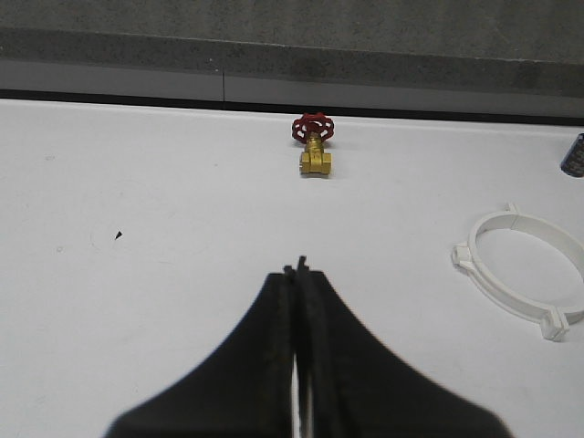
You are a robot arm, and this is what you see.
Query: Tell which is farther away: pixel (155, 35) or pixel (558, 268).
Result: pixel (155, 35)
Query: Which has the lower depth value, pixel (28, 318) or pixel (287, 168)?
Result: pixel (28, 318)
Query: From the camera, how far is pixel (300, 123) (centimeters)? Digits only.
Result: 53.5
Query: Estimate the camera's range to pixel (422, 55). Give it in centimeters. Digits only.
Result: 55.8
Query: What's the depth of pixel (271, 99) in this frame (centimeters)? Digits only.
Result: 60.6
